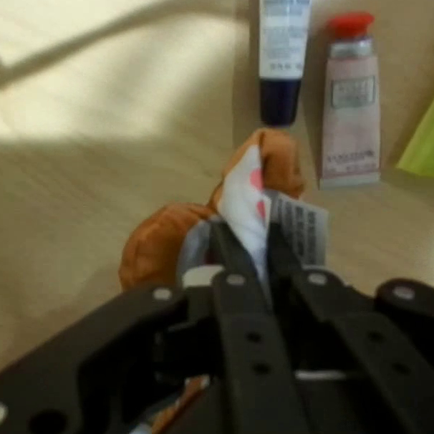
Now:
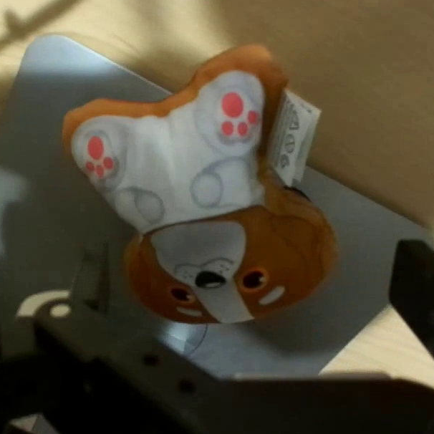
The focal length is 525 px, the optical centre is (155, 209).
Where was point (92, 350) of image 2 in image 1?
on the gripper
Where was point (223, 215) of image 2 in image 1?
out of view
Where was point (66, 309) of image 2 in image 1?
on the gripper
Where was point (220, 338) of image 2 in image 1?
out of view
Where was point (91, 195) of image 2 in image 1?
out of view
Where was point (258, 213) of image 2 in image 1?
out of view
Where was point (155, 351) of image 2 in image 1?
on the gripper
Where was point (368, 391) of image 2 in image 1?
on the gripper
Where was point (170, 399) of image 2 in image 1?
on the gripper
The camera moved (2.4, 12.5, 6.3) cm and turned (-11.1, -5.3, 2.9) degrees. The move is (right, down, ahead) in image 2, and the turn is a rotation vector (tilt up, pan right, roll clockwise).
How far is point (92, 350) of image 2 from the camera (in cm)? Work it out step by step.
Same point in image 1: it moves with the camera, so can't triangulate
Depth by eye ≈ 9.6 cm
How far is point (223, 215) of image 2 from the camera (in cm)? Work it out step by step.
Same point in image 1: out of view, so can't triangulate
Depth by eye ≈ 21.8 cm
